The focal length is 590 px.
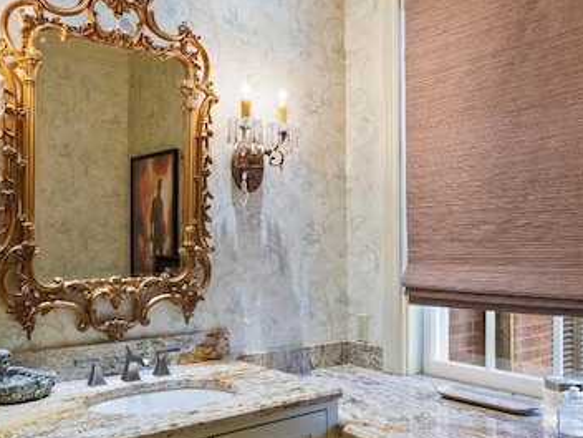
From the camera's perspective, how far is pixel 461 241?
191 cm

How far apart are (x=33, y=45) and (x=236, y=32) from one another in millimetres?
689

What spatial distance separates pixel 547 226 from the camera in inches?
66.2

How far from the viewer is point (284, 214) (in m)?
2.16

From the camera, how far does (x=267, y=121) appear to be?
6.94 ft

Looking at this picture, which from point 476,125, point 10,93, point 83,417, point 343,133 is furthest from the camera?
point 343,133

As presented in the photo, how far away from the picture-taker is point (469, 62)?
6.29ft

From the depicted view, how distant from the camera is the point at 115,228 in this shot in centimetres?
177

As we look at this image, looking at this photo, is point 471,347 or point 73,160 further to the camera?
point 471,347

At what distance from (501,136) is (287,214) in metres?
0.79

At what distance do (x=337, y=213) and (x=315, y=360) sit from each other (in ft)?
1.90

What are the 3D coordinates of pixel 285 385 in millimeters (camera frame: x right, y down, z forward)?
(-16, 470, 1634)

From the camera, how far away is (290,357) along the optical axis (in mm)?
2131

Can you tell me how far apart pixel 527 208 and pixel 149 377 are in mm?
1217

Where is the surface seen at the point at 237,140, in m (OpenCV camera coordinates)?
(-0.18, -0.27, 2.02)

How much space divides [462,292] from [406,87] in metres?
0.77

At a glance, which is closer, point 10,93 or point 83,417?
point 83,417

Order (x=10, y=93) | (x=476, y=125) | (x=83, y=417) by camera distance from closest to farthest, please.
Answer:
(x=83, y=417) → (x=10, y=93) → (x=476, y=125)

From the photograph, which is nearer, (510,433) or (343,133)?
(510,433)

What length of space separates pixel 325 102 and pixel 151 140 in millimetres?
770

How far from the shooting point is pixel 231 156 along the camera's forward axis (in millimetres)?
2022

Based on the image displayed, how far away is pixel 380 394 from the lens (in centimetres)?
187

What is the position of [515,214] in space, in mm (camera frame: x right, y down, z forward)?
(676, -11, 1758)
